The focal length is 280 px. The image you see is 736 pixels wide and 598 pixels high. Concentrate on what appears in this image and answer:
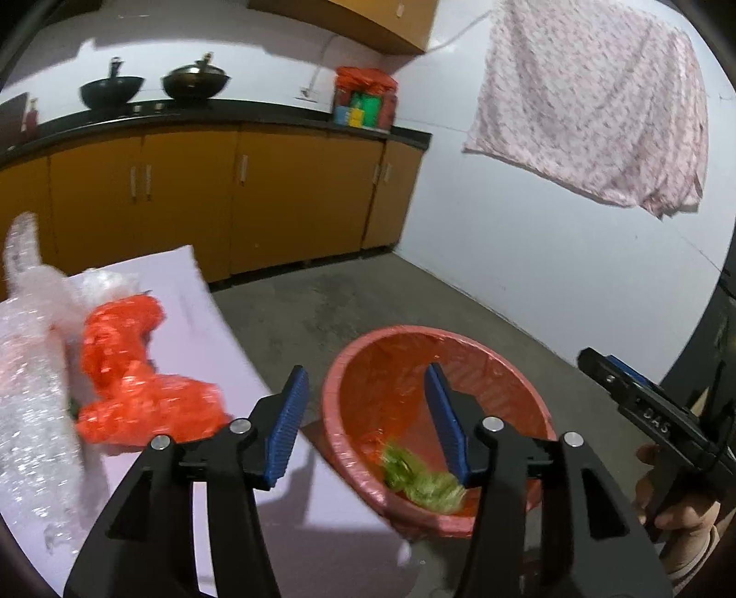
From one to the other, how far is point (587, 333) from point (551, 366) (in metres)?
0.280

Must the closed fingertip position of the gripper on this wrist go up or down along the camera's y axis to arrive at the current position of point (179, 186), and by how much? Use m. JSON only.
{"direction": "up", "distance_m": 0.439}

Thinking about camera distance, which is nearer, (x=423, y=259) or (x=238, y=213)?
(x=238, y=213)

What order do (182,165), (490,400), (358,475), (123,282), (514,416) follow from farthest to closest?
(182,165) > (490,400) > (514,416) > (123,282) > (358,475)

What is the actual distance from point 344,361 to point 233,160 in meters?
0.963

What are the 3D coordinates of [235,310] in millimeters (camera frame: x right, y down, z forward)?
(-547, 47, 1091)

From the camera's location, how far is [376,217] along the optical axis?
1.627 metres

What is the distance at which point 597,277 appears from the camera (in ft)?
3.513

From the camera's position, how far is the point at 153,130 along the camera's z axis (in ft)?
2.005

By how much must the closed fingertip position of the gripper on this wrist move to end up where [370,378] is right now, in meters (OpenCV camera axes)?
(0.004, 0.072, 0.242)

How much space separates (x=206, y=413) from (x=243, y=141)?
1055 millimetres

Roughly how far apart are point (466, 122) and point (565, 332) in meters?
1.319

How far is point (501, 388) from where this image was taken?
14.29 inches

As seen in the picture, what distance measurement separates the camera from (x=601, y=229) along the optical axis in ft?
3.275

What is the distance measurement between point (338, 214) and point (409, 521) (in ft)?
4.620

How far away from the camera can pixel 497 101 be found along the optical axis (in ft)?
3.786

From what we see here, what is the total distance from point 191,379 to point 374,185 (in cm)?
149.2

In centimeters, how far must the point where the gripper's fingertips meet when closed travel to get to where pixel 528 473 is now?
8.6

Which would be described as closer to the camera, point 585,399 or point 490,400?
point 490,400

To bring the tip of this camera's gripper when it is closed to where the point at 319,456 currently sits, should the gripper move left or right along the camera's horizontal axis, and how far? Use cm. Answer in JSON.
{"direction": "left", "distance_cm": 3.7}

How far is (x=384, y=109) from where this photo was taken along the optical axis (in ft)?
5.127

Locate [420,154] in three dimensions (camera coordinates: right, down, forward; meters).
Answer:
(0.330, -0.901, 1.584)

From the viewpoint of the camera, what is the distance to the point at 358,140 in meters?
1.237

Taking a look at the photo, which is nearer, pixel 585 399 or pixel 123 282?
pixel 123 282

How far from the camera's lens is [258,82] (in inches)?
45.84

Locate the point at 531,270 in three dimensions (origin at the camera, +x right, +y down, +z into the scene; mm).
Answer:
(881, -152, 1339)

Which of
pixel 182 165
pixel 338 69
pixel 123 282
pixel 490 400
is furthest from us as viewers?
pixel 338 69
